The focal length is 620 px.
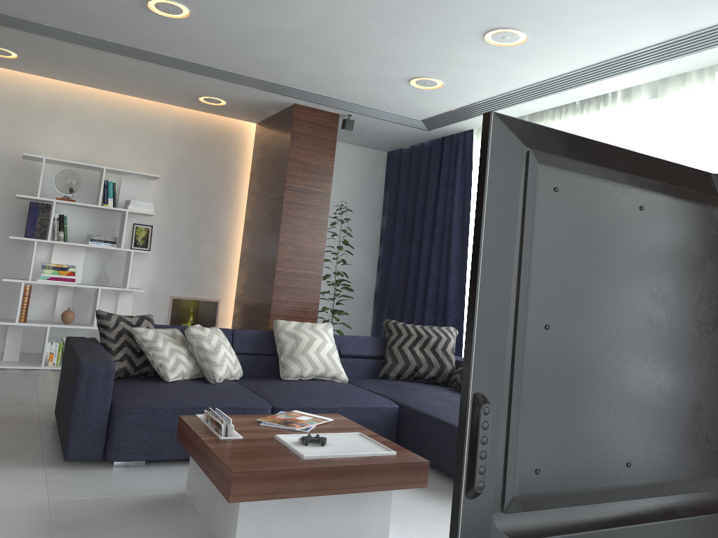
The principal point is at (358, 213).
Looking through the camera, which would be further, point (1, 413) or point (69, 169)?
point (69, 169)

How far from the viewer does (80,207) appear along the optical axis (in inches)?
224

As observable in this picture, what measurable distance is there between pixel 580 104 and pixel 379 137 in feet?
7.46

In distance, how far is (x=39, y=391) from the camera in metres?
4.46

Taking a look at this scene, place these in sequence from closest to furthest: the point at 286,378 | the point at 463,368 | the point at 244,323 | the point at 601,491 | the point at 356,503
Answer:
the point at 463,368 → the point at 601,491 → the point at 356,503 → the point at 286,378 → the point at 244,323

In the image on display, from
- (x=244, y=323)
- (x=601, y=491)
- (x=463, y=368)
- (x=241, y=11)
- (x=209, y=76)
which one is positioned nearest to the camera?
(x=463, y=368)

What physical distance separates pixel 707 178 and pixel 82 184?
5621 millimetres

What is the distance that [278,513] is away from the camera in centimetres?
223

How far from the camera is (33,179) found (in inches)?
220

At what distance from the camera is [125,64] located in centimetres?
495

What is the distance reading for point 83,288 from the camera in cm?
573

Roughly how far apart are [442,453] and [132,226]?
3873mm

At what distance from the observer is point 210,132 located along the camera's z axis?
638cm

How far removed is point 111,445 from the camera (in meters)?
2.99

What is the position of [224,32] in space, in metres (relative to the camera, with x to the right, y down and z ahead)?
(-0.89, -1.20, 4.08)

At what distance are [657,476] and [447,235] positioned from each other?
16.4 ft

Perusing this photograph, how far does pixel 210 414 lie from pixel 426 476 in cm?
95

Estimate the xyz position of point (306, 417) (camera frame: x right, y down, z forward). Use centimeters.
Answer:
(-25, 96, 291)

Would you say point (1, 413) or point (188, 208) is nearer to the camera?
point (1, 413)

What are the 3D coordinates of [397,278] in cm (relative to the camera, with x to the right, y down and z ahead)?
(42, 70, 670)

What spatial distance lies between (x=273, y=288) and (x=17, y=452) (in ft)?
8.38

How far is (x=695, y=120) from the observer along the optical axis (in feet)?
13.0

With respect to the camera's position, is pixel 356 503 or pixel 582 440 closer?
pixel 582 440
